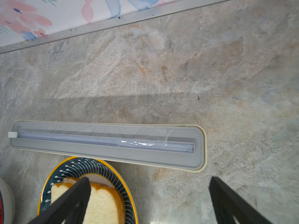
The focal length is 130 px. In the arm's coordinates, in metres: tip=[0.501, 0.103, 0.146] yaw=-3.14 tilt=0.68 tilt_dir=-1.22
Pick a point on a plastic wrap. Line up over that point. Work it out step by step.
Plastic wrap: pixel (141, 144)
Spot straight below the gripper: (167, 163)
Gap right in the image ≈ -0.035 m
Gap up in the image ≈ 0.022 m
Image right, in the arm's axes = (cos(yaw), sin(yaw)) = (cos(-3.14), sin(-3.14)) = (-1.000, -0.002)
Image up, in the arm's axes = (-sin(yaw), cos(yaw)) = (0.002, -1.000)
Move = gap right × image right + gap up × image up = -0.035 × (-1.000, -0.002) + 0.022 × (0.002, -1.000) = (0.035, -0.022) m
Goal = tip + move = (0.501, 0.103) + (0.035, -0.022) = (0.536, 0.081) m
Distance to move = √(0.035² + (-0.022)²) = 0.041 m
Already lined up (within 0.02 m)? 0.041 ≥ 0.02, so no
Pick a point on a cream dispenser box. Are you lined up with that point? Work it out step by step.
Cream dispenser box: pixel (107, 158)
Spot straight below the gripper: (167, 163)
Gap right in the image ≈ -0.091 m
Gap up in the image ≈ 0.001 m
Image right, in the arm's axes = (cos(yaw), sin(yaw)) = (cos(-3.14), sin(-3.14)) = (-1.000, -0.002)
Image up, in the arm's axes = (-sin(yaw), cos(yaw)) = (0.002, -1.000)
Move = gap right × image right + gap up × image up = -0.091 × (-1.000, -0.002) + 0.001 × (0.002, -1.000) = (0.091, -0.001) m
Goal = tip + move = (0.501, 0.103) + (0.091, -0.001) = (0.592, 0.102) m
Distance to move = √(0.091² + (-0.001)²) = 0.091 m
Lined up (within 0.02 m)? 0.091 ≥ 0.02, so no
